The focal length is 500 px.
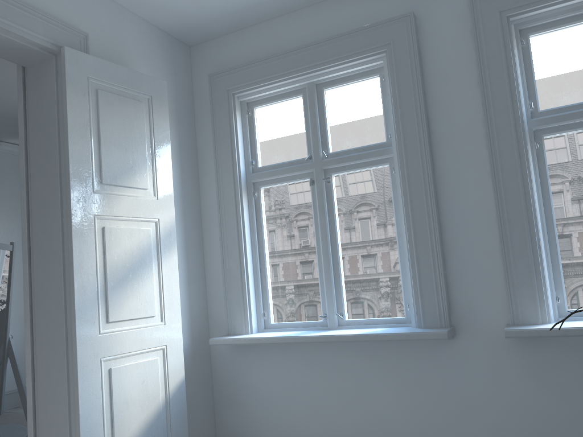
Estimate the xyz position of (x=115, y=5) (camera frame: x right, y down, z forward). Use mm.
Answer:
(-1052, -1325, 3015)

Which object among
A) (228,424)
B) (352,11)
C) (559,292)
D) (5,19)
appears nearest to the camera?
(5,19)

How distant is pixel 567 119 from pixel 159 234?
227cm

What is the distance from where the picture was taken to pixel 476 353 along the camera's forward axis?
2.69m

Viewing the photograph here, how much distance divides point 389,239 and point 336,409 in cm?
106

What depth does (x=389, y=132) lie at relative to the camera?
3006 mm

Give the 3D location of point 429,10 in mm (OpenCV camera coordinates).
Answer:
(793, -1248, 2899)

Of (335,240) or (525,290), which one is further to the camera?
(335,240)

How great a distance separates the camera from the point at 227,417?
335cm

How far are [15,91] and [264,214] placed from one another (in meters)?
2.47

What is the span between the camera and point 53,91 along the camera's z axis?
2577mm

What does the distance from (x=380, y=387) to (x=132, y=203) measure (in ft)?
5.72

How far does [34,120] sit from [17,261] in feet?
11.3

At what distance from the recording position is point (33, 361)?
2.56 metres

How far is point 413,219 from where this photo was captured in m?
2.81

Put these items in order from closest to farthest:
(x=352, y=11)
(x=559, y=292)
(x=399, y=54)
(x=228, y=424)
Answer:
(x=559, y=292), (x=399, y=54), (x=352, y=11), (x=228, y=424)

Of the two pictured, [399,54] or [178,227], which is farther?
[178,227]

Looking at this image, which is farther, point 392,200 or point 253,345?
point 253,345

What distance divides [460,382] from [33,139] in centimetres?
260

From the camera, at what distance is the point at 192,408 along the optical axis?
320 cm

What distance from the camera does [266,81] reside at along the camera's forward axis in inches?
129

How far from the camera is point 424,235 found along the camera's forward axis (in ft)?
9.11

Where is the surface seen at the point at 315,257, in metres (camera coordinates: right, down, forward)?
(0.15, 0.19, 3.22)
